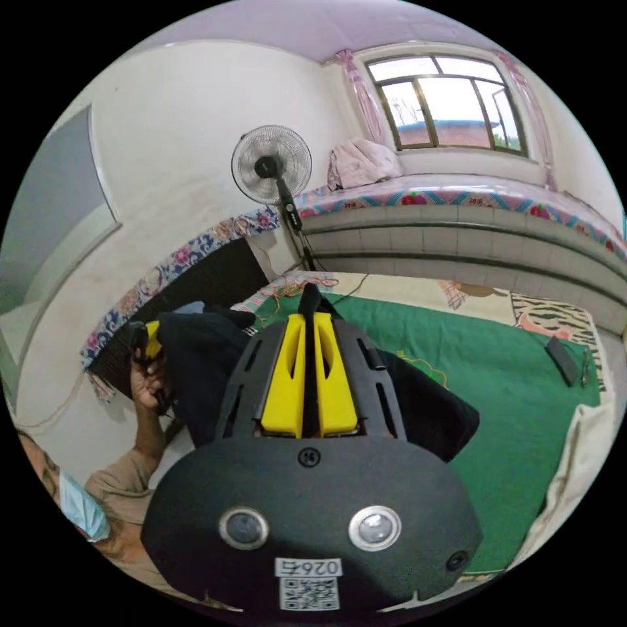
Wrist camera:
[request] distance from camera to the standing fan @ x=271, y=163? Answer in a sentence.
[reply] The standing fan @ x=271, y=163 sits 80.8 cm from the camera.
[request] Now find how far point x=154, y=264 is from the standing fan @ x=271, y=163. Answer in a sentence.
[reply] Taking depth into account, the standing fan @ x=271, y=163 and point x=154, y=264 are 98.0 cm apart.
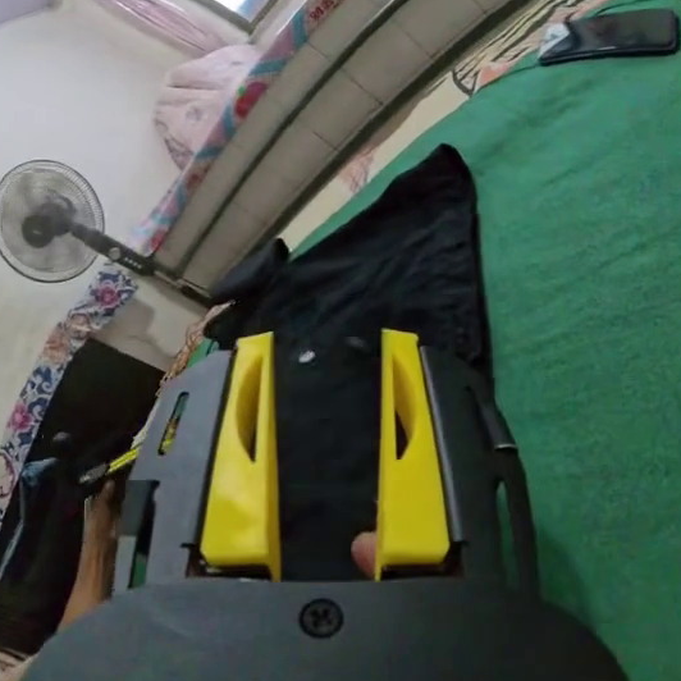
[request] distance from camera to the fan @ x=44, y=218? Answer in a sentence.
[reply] The fan @ x=44, y=218 sits 102.0 cm from the camera.
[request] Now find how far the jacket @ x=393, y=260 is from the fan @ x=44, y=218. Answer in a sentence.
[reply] Taking depth into account, the fan @ x=44, y=218 and the jacket @ x=393, y=260 are 136.0 cm apart.
